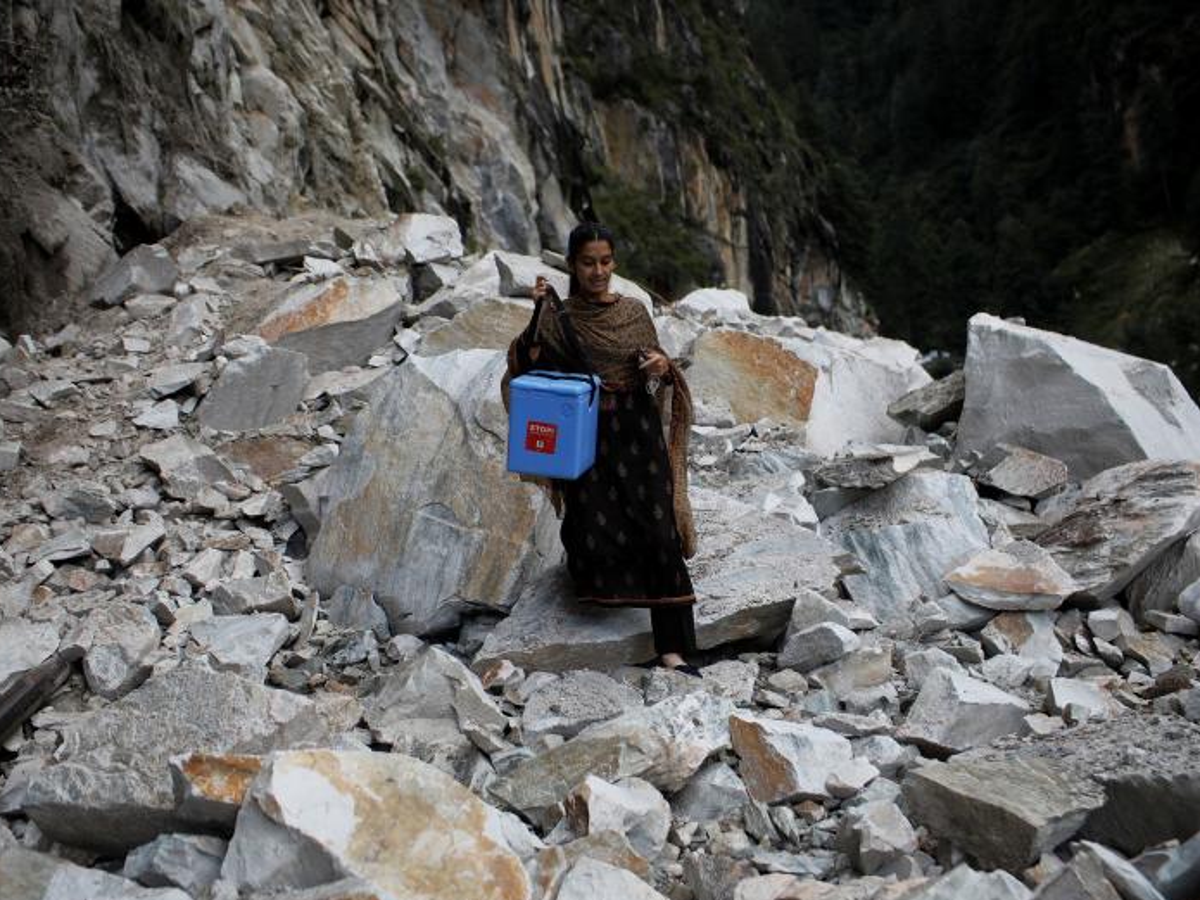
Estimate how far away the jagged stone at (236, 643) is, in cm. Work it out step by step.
Edges: (190, 632), (294, 632)
Actual span ≈ 39.1 cm
Span in the image = 294 - 190 = 104 px
Focal length ≈ 1020 px
Depth = focal length * actual span / span in the image = 1020 * 39.1 / 104 = 383.5 cm
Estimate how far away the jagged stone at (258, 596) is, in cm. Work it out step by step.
Edges: (209, 595), (294, 595)
Actual span ≈ 34.0 cm
Span in the image = 294 - 209 = 85 px
Depth = focal length * actual span / span in the image = 1020 * 34.0 / 85 = 408.0 cm
